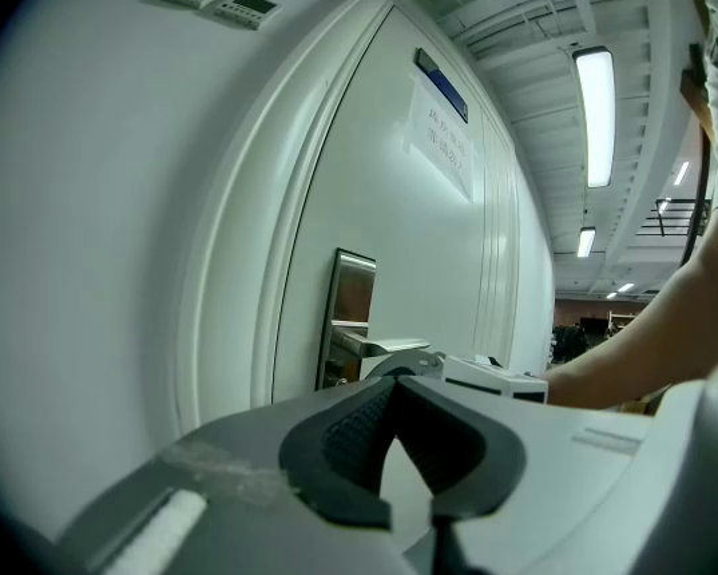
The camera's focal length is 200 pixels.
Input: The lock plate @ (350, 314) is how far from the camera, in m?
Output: Roughly 0.293 m.
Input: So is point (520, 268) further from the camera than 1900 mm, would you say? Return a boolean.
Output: false
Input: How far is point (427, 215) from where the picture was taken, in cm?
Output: 39.8 cm.
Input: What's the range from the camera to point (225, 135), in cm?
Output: About 16.7 cm.
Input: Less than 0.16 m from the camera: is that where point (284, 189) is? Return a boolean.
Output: false
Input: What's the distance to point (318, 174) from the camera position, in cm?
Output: I'd estimate 25.6 cm.
